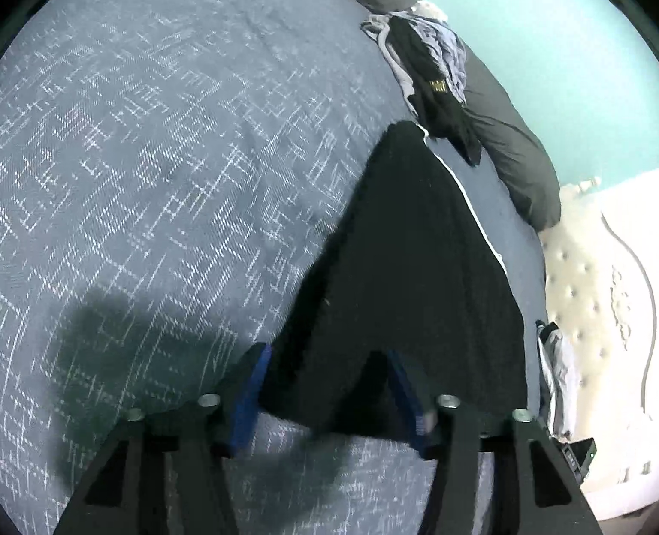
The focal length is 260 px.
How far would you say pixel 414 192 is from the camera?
219 mm

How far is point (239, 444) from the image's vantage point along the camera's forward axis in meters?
0.06

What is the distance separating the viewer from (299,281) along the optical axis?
130 millimetres

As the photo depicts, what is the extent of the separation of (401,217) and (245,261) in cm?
12.8

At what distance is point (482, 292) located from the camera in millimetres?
250

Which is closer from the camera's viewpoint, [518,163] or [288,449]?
[288,449]

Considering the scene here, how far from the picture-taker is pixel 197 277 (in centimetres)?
9.6

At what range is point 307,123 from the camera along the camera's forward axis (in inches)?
6.52

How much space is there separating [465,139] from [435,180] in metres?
0.37

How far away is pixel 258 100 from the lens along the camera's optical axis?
141 millimetres

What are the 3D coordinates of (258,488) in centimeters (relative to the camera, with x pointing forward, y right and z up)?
(8.2, -3.1, -9.6)

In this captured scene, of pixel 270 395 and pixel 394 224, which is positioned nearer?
pixel 270 395

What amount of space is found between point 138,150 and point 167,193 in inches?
1.07

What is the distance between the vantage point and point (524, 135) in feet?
2.35

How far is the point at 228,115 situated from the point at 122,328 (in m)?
0.12

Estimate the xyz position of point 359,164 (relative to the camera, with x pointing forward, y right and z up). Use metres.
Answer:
(0.194, 0.023, 0.080)

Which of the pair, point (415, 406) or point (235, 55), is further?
point (235, 55)
